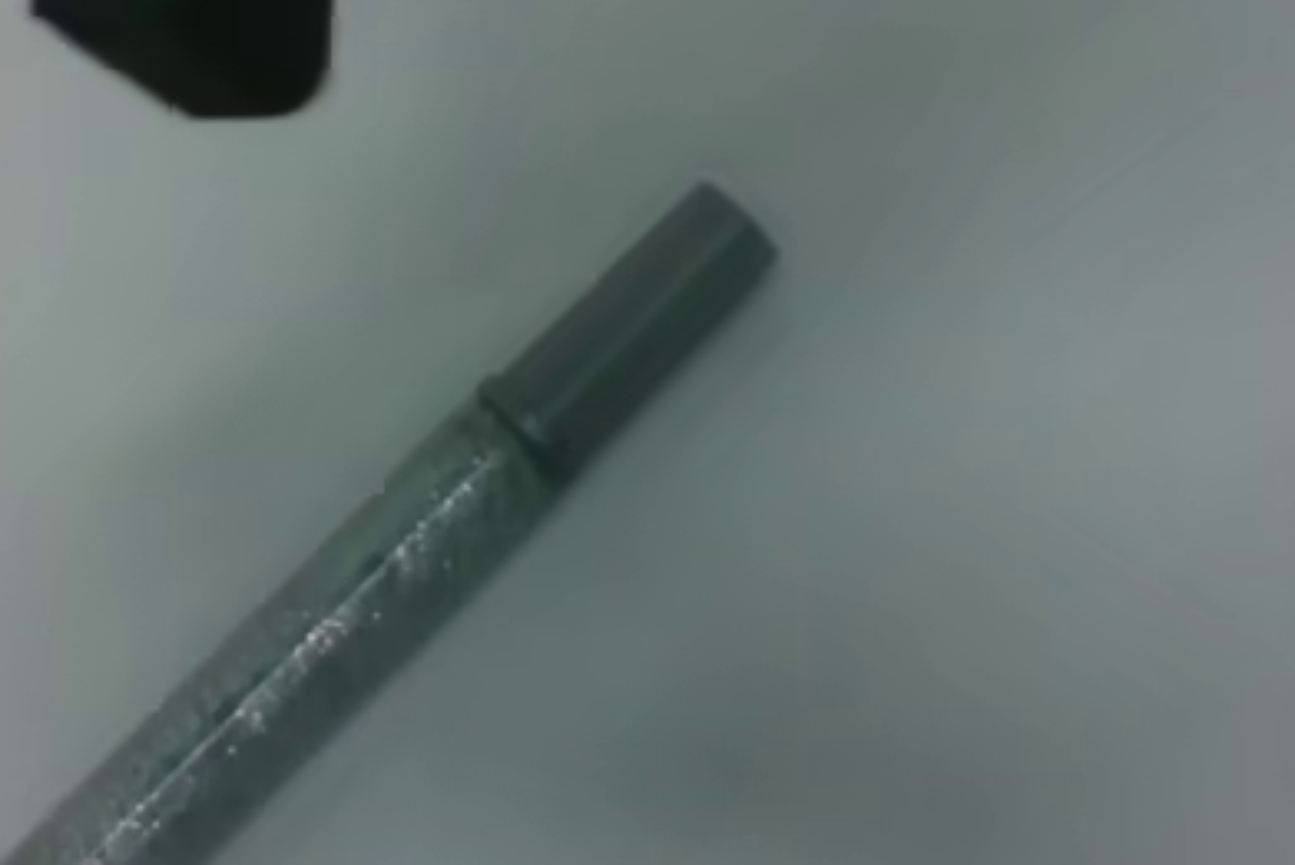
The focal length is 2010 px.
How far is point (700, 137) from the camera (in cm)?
21.7
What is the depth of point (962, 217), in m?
0.210
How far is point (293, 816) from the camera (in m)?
0.214
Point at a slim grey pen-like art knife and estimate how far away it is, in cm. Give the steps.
Position in the image: (144, 823)
Edge pixels: (250, 620), (352, 715)
Size in the image = √((352 − 250)² + (715 − 620)²) = 139 px
Actual size ≈ 1.4 cm
Distance = focal length × actual size ÷ size in the image = 2010 × 1.4 ÷ 139 = 20.2 cm
